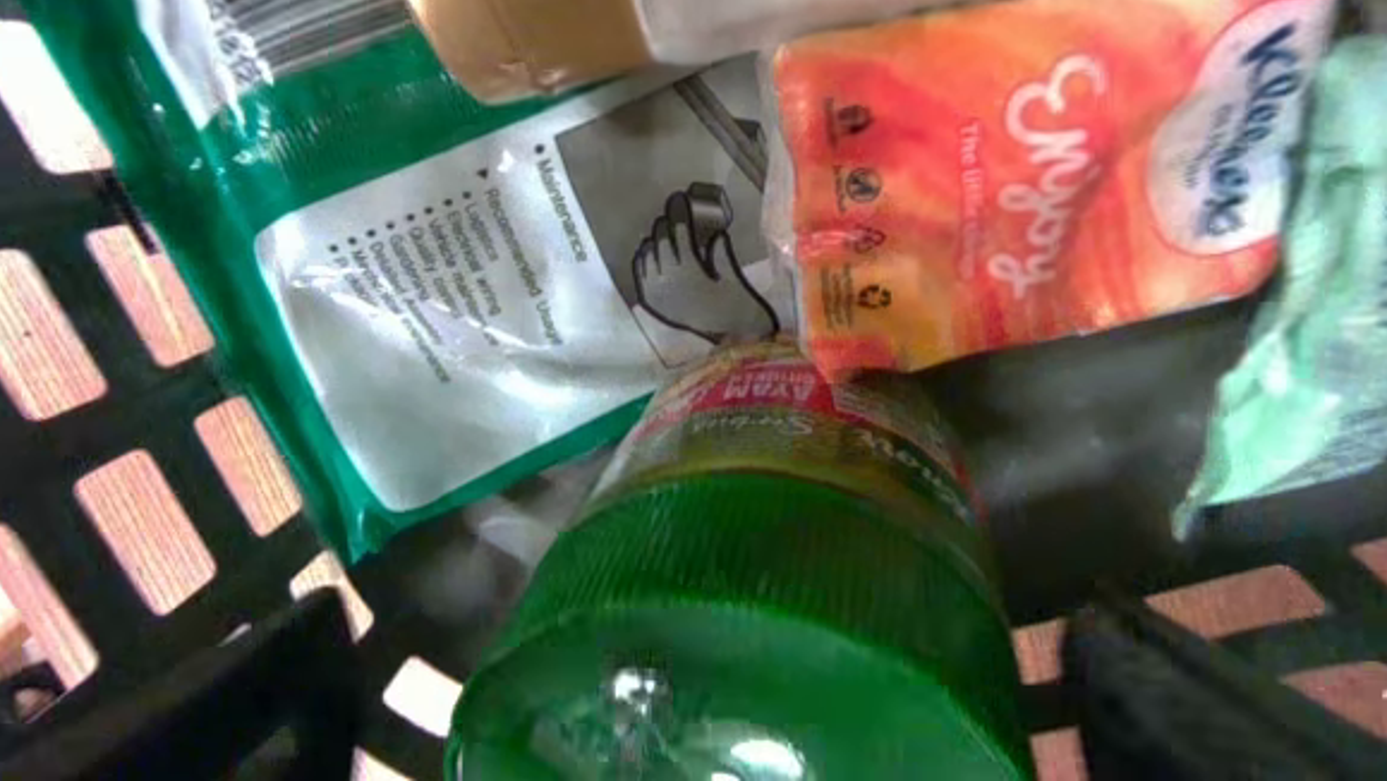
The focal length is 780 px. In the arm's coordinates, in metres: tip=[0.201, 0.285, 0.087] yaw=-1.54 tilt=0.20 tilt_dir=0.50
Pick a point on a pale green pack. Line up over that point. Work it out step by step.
Pale green pack: at (1359, 279)
Where the gripper would land: (705, 628)
Gap right in the picture ≈ 0.083 m
Gap up in the picture ≈ 0.041 m
Picture right, in the arm's axes = (cos(yaw), sin(yaw)) = (cos(-1.54), sin(-1.54)) = (0.031, -1.000)
Picture up, in the arm's axes = (-sin(yaw), cos(yaw)) = (1.000, 0.031)
Move = gap right × picture right + gap up × picture up = 0.083 × (0.031, -1.000) + 0.041 × (1.000, 0.031) = (0.044, -0.082) m
New position = tip + move = (0.201, 0.285) + (0.044, -0.082) = (0.245, 0.203) m
Distance to move = √(0.044² + (-0.082)²) = 0.093 m
Lined up before moving (within 0.02 m)? 0.093 ≥ 0.02, so no
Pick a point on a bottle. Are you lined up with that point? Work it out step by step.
Bottle: at (739, 614)
Where the gripper would land: (705, 628)
Gap right in the picture ≈ 0.004 m
Gap up in the picture ≈ 0.016 m
Picture right, in the arm's axes = (cos(yaw), sin(yaw)) = (cos(-1.54), sin(-1.54)) = (0.031, -1.000)
Picture up, in the arm's axes = (-sin(yaw), cos(yaw)) = (1.000, 0.031)
Move = gap right × picture right + gap up × picture up = 0.004 × (0.031, -1.000) + 0.016 × (1.000, 0.031) = (0.016, -0.004) m
New position = tip + move = (0.201, 0.285) + (0.016, -0.004) = (0.217, 0.281) m
Distance to move = √(0.016² + (-0.004)²) = 0.016 m
Lined up (within 0.02 m)? 0.016 < 0.02, so yes
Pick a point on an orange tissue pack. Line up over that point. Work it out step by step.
Orange tissue pack: at (1045, 159)
Where the gripper would land: (705, 628)
Gap right in the picture ≈ 0.041 m
Gap up in the picture ≈ 0.056 m
Picture right, in the arm's axes = (cos(yaw), sin(yaw)) = (cos(-1.54), sin(-1.54)) = (0.031, -1.000)
Picture up, in the arm's axes = (-sin(yaw), cos(yaw)) = (1.000, 0.031)
Move = gap right × picture right + gap up × picture up = 0.041 × (0.031, -1.000) + 0.056 × (1.000, 0.031) = (0.057, -0.039) m
New position = tip + move = (0.201, 0.285) + (0.057, -0.039) = (0.258, 0.246) m
Distance to move = √(0.057² + (-0.039)²) = 0.069 m
Lined up before moving (within 0.02 m)? 0.069 ≥ 0.02, so no
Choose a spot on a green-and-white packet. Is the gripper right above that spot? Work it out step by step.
Green-and-white packet: at (425, 329)
Where the gripper would land: (705, 628)
Gap right in the picture ≈ -0.058 m
Gap up in the picture ≈ 0.023 m
Picture right, in the arm's axes = (cos(yaw), sin(yaw)) = (cos(-1.54), sin(-1.54)) = (0.031, -1.000)
Picture up, in the arm's axes = (-sin(yaw), cos(yaw)) = (1.000, 0.031)
Move = gap right × picture right + gap up × picture up = -0.058 × (0.031, -1.000) + 0.023 × (1.000, 0.031) = (0.021, 0.059) m
New position = tip + move = (0.201, 0.285) + (0.021, 0.059) = (0.222, 0.344) m
Distance to move = √(0.021² + 0.059²) = 0.063 m
Lined up (within 0.02 m)? 0.063 ≥ 0.02, so no
